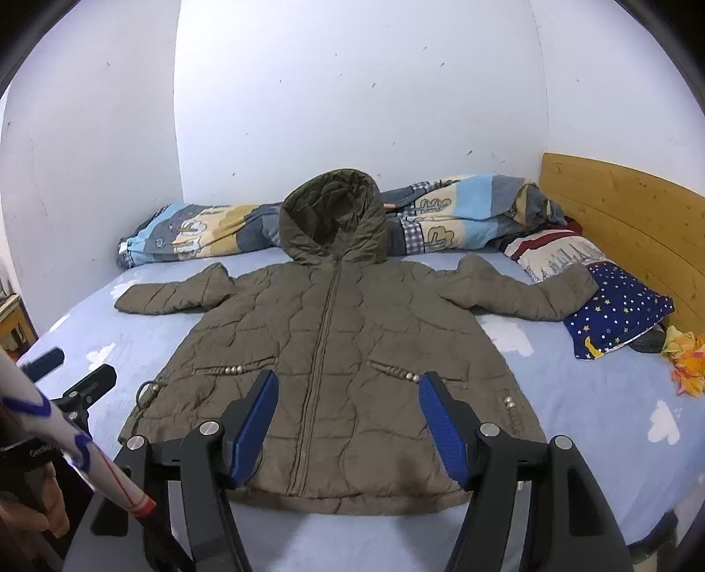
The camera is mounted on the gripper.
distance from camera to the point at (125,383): 13.6 inches
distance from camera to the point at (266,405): 3.6 inches
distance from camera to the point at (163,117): 35.9 inches
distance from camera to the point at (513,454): 2.3 inches
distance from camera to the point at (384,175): 44.6 inches
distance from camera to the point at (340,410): 11.6 inches
